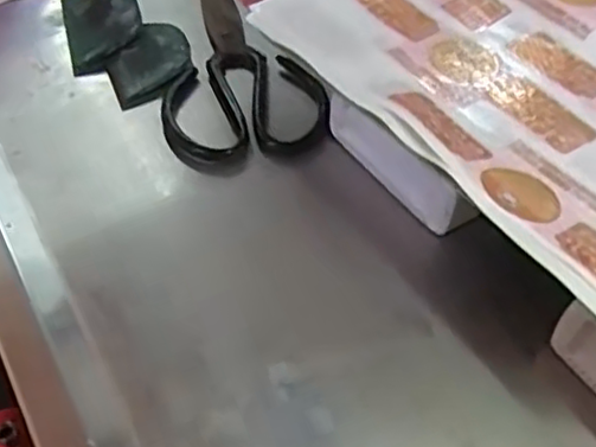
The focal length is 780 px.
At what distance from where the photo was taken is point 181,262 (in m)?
0.453

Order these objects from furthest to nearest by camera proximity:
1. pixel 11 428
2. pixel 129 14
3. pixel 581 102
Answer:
1. pixel 11 428
2. pixel 129 14
3. pixel 581 102

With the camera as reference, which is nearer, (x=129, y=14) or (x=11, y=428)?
(x=129, y=14)

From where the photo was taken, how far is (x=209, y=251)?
45.7cm

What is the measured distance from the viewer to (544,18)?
490mm

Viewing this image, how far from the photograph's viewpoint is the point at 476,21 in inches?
19.46

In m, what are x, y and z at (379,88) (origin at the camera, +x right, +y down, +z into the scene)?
(0.044, -0.074, 0.432)

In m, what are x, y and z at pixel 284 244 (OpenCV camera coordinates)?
(-0.009, 0.012, 0.460)

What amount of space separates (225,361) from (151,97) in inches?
8.01

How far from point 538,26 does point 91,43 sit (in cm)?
28.7

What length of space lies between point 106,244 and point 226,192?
0.079 metres

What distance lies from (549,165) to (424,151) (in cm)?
7.1

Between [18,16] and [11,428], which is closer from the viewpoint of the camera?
[18,16]

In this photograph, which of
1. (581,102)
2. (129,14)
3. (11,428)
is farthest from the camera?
(11,428)

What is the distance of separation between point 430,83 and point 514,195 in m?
0.092

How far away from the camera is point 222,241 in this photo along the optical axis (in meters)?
0.462

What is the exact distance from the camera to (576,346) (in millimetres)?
387

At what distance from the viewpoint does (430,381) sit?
1.318 feet

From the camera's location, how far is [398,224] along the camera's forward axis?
1.510 feet

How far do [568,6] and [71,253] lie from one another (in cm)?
33.3

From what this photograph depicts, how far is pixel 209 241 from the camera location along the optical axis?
1.514 feet

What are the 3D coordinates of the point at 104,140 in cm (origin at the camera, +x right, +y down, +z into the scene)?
(-12.1, -5.2, 47.9)
